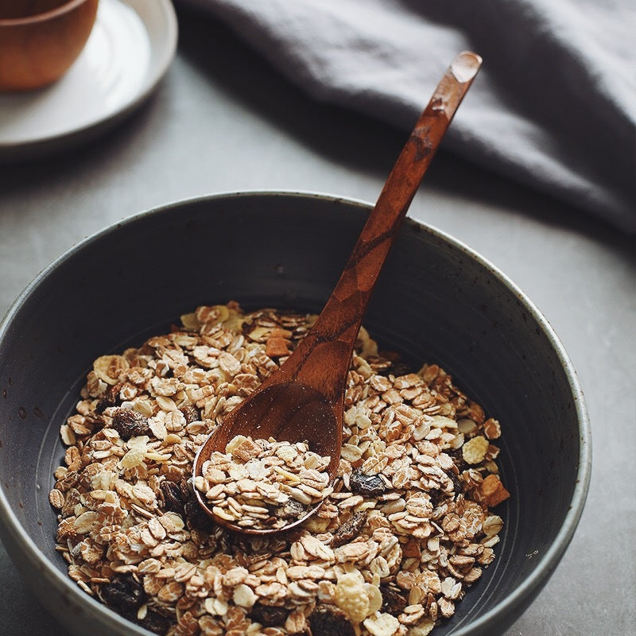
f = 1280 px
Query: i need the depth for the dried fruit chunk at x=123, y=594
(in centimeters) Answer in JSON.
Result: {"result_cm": 32}
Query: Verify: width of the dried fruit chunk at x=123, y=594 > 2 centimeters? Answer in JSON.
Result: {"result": false}
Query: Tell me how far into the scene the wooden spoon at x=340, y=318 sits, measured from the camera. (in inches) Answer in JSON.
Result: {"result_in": 14}
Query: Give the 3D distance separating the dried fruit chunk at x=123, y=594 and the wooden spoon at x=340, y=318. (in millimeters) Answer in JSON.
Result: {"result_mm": 98}
